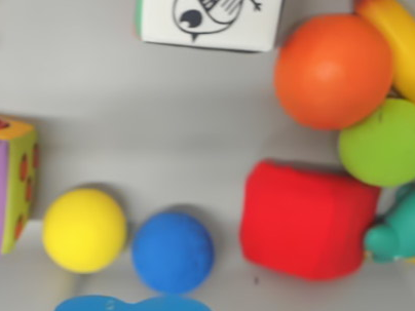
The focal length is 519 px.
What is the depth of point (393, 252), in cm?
38.0
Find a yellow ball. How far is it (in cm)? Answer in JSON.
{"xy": [84, 229], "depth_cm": 35.5}
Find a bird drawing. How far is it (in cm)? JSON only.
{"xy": [214, 0], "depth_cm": 29.1}
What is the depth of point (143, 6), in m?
0.293
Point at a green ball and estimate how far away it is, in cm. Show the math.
Position in the image: (387, 142)
Opposite edges: (369, 117), (413, 179)
Size in pixels = √((413 - 369)² + (179 - 117)²) = 76 px
Physical size ≈ 5.1 cm
Depth = focal length × physical size / size in pixels = 519 × 5.1 / 76 = 34.8 cm
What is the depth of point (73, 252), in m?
0.358
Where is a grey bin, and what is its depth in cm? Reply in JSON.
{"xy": [109, 103], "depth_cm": 38.6}
